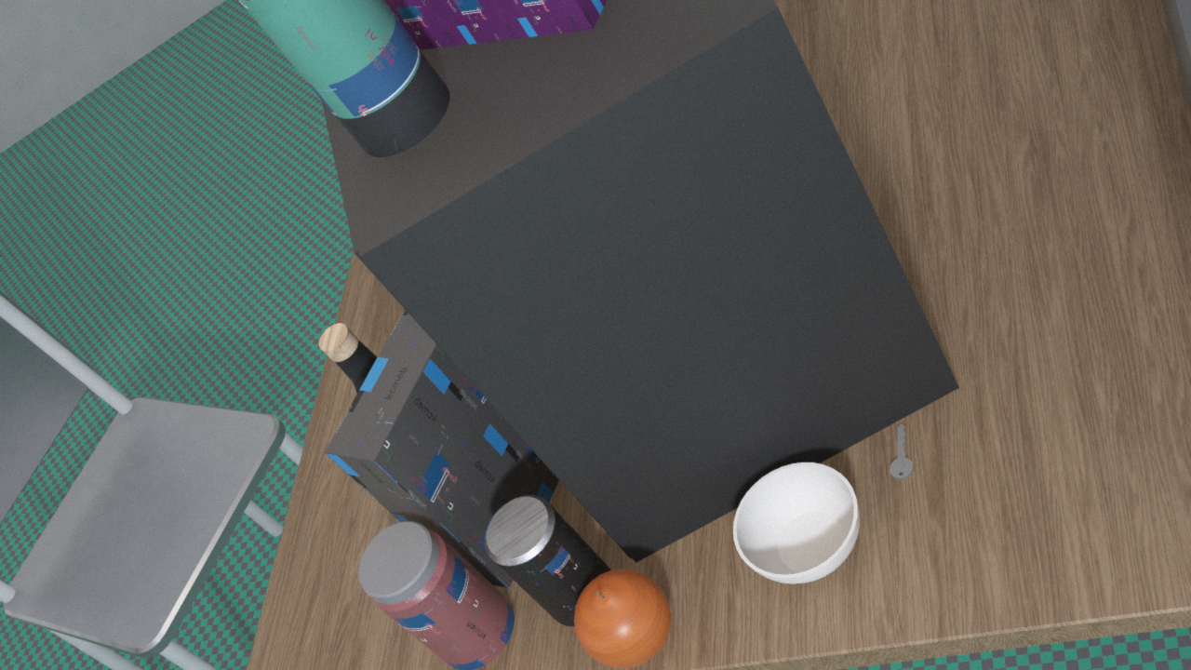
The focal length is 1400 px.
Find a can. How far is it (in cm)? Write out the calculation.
Location: (542, 555)
Endpoints: (498, 509), (581, 592)
Size in the image = √((581 - 498)² + (592 - 509)²) = 117 px
Actual size ≈ 9.9 cm
Depth = focal length × actual size / size in the image = 1400 × 9.9 / 117 = 118.5 cm
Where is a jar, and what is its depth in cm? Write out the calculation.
Location: (436, 596)
Endpoints: (373, 538), (498, 654)
Size in the image = √((498 - 373)² + (654 - 538)²) = 171 px
Actual size ≈ 15.5 cm
Depth = focal length × actual size / size in the image = 1400 × 15.5 / 171 = 126.9 cm
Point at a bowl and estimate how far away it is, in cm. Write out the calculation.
Location: (797, 523)
Endpoints: (753, 568), (844, 477)
Size in the image = √((844 - 753)² + (568 - 477)²) = 129 px
Actual size ≈ 10.6 cm
Depth = focal length × actual size / size in the image = 1400 × 10.6 / 129 = 115.0 cm
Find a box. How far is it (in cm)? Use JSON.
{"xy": [435, 447], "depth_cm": 118.4}
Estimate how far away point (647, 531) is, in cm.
120.7
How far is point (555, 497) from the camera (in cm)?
132.0
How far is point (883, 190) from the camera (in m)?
1.363
